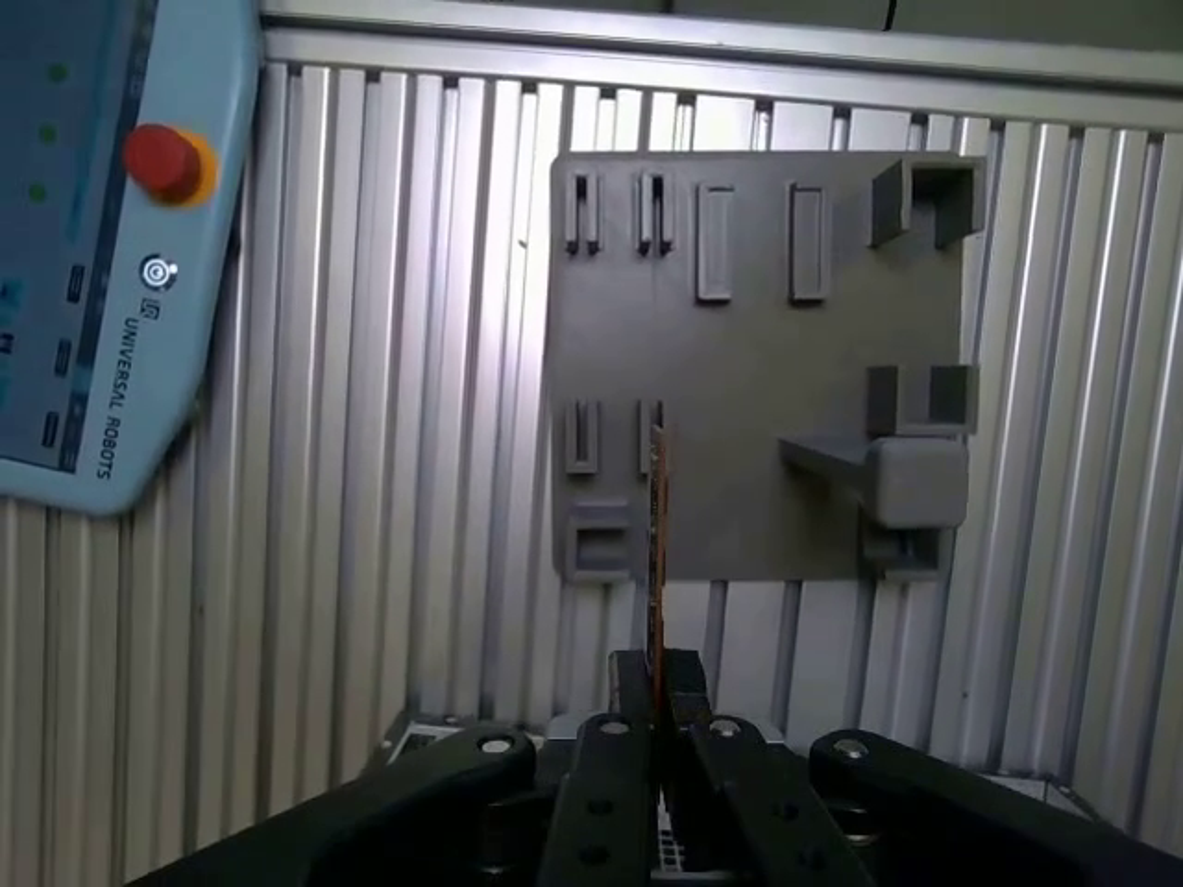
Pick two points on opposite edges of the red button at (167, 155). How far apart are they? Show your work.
Actual span ~ 2.8 cm
Opposite edges: (143, 186), (183, 137)
Span in the image = sqrt((183 - 143)**2 + (186 - 137)**2) = 63 px
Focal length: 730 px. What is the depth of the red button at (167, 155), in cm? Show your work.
Depth = focal length * actual span / span in the image = 730 * 2.8 / 63 = 32.4 cm
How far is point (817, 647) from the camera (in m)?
0.39
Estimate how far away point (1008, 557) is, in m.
0.38
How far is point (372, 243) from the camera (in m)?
0.37
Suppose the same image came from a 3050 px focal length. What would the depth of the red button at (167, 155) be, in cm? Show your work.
Depth = focal length * actual span / span in the image = 3050 * 2.8 / 63 = 135.6 cm
